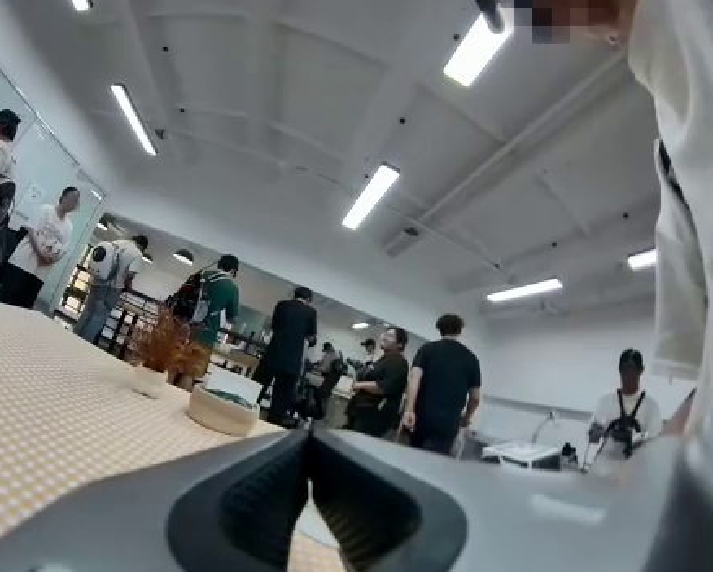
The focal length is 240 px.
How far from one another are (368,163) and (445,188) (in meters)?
1.07

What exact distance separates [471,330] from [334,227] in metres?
3.61

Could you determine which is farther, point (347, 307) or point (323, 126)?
point (347, 307)

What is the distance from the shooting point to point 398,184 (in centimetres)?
346.9

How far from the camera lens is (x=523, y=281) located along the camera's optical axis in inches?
167.24

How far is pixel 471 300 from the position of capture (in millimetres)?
5419

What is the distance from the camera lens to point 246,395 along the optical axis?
2.056ft

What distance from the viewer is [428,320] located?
4875 millimetres

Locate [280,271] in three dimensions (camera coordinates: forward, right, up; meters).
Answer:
(3.910, -1.234, 0.256)

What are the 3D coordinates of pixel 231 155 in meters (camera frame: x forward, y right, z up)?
(3.525, -1.970, 2.241)

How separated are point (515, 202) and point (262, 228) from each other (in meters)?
3.72

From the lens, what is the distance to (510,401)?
4285 millimetres

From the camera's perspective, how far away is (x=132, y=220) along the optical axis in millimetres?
3053

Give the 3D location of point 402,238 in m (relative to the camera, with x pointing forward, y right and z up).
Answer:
(4.192, 0.786, 0.792)

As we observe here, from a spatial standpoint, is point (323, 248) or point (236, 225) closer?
point (236, 225)

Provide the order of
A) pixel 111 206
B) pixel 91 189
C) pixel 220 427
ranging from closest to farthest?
pixel 220 427 → pixel 91 189 → pixel 111 206

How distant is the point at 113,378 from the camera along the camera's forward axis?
17.49 inches

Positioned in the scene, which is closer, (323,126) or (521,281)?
(323,126)

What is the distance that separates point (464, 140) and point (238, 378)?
3.13 m

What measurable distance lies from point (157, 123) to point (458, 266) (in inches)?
226.31

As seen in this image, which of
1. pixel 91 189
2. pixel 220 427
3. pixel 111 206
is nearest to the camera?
pixel 220 427

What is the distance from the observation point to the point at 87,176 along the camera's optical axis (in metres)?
2.23

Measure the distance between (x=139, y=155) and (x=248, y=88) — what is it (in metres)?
2.66
